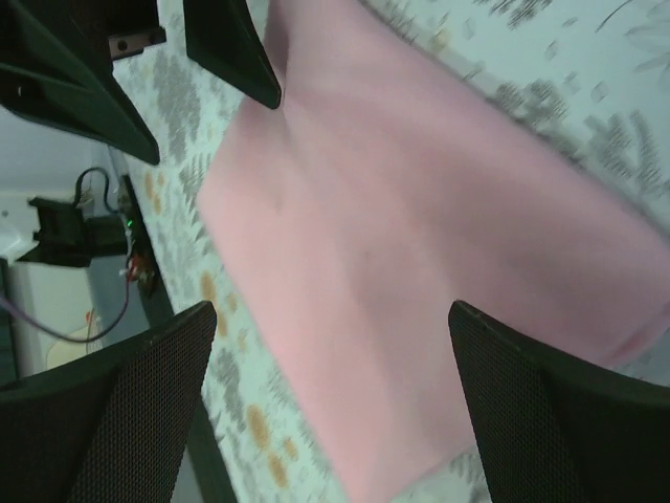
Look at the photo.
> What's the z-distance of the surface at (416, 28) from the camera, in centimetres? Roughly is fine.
It's 20 centimetres away.
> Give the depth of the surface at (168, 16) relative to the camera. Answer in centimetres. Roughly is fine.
Approximately 43 centimetres.
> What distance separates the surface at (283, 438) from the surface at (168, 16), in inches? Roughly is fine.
Roughly 17 inches in a straight line.
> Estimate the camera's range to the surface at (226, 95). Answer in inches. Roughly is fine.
It's 14 inches away.
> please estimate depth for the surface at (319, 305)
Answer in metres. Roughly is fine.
Estimated at 0.27 metres.
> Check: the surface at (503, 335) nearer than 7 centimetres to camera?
no
